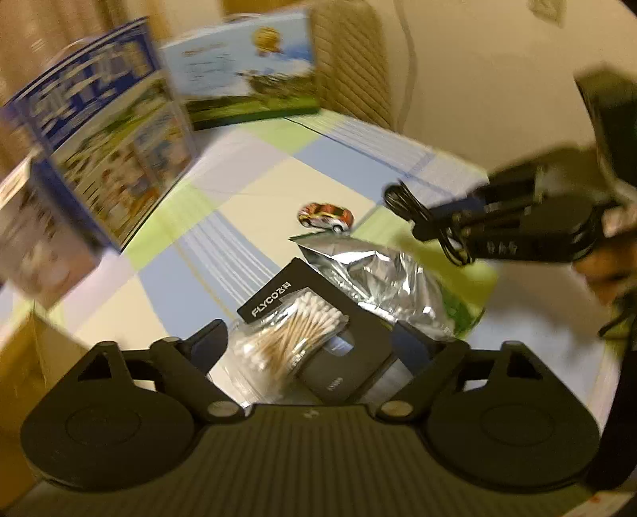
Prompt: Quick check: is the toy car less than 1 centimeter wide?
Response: no

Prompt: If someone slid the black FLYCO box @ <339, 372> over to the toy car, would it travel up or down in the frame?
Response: up

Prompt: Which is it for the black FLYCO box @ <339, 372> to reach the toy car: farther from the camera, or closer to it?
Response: farther

